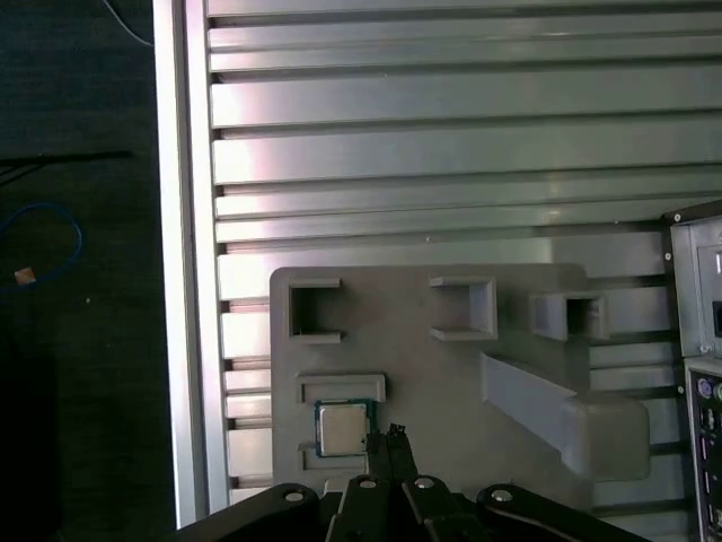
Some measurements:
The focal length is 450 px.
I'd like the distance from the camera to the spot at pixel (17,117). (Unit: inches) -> Somewhere near 45.4 inches.
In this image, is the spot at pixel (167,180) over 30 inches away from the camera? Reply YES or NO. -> NO
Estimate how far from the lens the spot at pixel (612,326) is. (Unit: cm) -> Around 31.4 centimeters.
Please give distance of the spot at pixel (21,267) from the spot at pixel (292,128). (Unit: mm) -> 1171 millimeters or so.
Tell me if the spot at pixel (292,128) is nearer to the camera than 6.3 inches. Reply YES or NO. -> NO
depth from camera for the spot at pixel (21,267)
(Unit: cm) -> Close to 113.7 centimeters.
